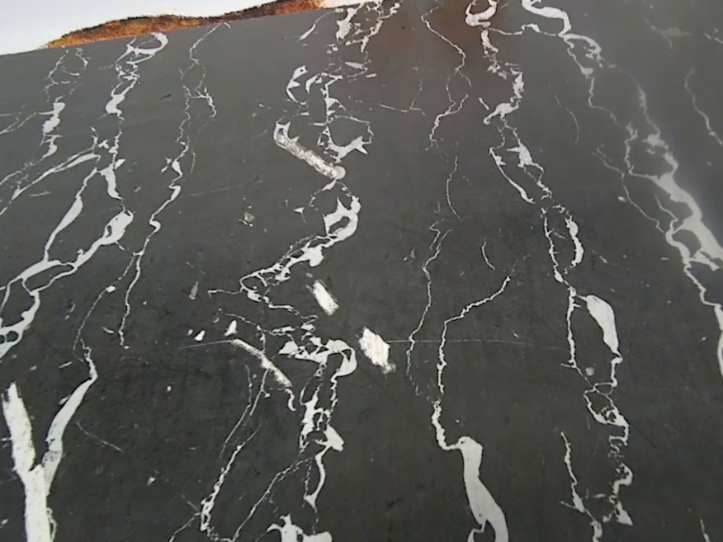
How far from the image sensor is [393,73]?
33.4cm

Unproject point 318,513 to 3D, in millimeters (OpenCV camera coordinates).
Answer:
(-12, 70, 177)

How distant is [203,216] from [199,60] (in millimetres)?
140

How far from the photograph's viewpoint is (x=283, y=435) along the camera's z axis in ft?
0.652

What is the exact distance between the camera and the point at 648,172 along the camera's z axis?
0.774 ft

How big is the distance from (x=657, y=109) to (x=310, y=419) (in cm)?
21.8

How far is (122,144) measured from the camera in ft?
1.117

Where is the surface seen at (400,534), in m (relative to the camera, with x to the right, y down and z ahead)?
(0.012, 0.074, 0.165)

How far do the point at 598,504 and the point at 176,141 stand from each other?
274 mm

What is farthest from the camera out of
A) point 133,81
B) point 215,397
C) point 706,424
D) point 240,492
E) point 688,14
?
point 133,81

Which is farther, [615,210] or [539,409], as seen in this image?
[615,210]

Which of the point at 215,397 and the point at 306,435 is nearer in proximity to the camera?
the point at 306,435

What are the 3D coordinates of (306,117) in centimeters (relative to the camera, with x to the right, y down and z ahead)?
(-2.5, -7.6, 32.3)

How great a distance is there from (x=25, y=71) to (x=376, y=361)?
0.325 meters

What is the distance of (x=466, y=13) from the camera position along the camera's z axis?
14.31 inches

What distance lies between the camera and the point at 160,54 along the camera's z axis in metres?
0.401

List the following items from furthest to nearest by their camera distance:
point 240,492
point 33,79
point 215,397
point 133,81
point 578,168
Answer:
point 33,79 → point 133,81 → point 578,168 → point 215,397 → point 240,492

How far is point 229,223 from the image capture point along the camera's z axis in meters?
0.279

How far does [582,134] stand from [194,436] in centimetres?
20.8

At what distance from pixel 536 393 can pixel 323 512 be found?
0.253ft

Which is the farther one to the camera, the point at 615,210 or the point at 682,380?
the point at 615,210

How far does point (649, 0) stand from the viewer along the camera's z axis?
1.086 ft

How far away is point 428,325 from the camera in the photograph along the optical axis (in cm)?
21.3
